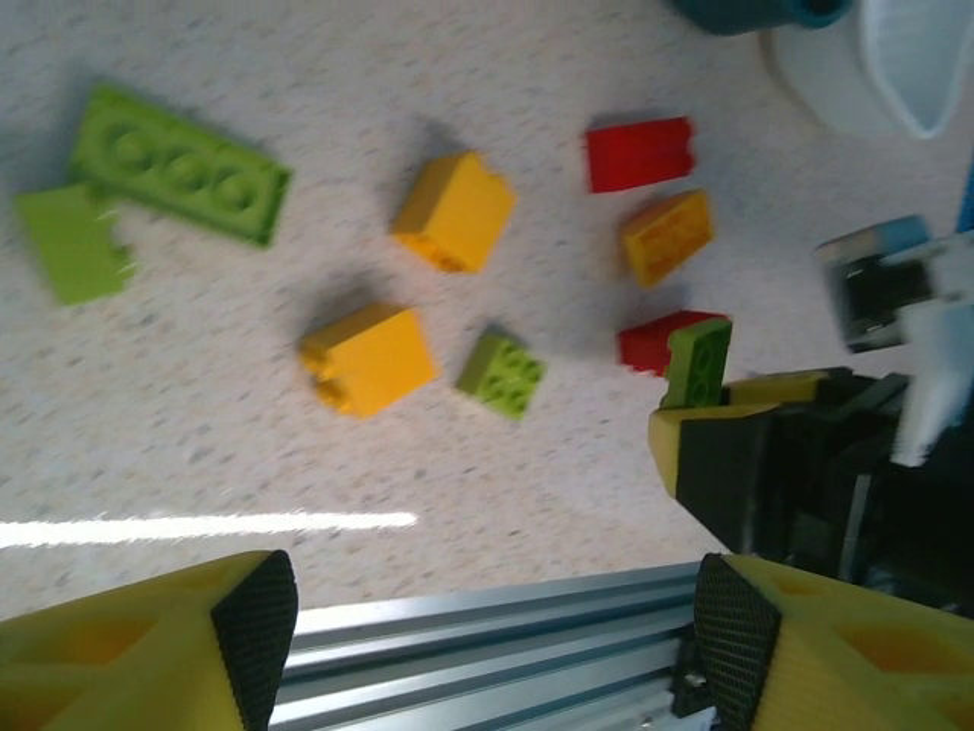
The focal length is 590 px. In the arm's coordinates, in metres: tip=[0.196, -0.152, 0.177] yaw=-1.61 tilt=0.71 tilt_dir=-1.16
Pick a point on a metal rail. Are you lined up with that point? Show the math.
Metal rail: pixel (502, 631)
Where the gripper would land if lowered straight down: (229, 389)
Gap right in the picture ≈ 0.136 m
Gap up in the picture ≈ -0.161 m
Picture right, in the arm's axes = (cos(yaw), sin(yaw)) = (cos(-1.61), sin(-1.61)) = (-0.039, -0.999)
Picture up, in the arm's axes = (-sin(yaw), cos(yaw)) = (0.999, -0.039)
Move = gap right × picture right + gap up × picture up = 0.136 × (-0.039, -0.999) + (-0.161) × (0.999, -0.039) = (-0.166, -0.130) m
Goal = tip + move = (0.196, -0.152) + (-0.166, -0.130) = (0.030, -0.282) m
Length of the move = √((-0.166)² + (-0.130)²) = 0.211 m
Lined up (within 0.02 m)? 0.211 ≥ 0.02, so no
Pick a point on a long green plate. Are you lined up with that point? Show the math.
Long green plate: pixel (180, 166)
Where the gripper would land if lowered straight down: (229, 389)
Gap right in the picture ≈ -0.012 m
Gap up in the picture ≈ 0.080 m
Picture right, in the arm's axes = (cos(yaw), sin(yaw)) = (cos(-1.61), sin(-1.61)) = (-0.039, -0.999)
Picture up, in the arm's axes = (-sin(yaw), cos(yaw)) = (0.999, -0.039)
Move = gap right × picture right + gap up × picture up = -0.012 × (-0.039, -0.999) + 0.080 × (0.999, -0.039) = (0.080, 0.009) m
Goal = tip + move = (0.196, -0.152) + (0.080, 0.009) = (0.276, -0.143) m
Length of the move = √(0.080² + 0.009²) = 0.081 m
Lined up (within 0.02 m)? 0.081 ≥ 0.02, so no
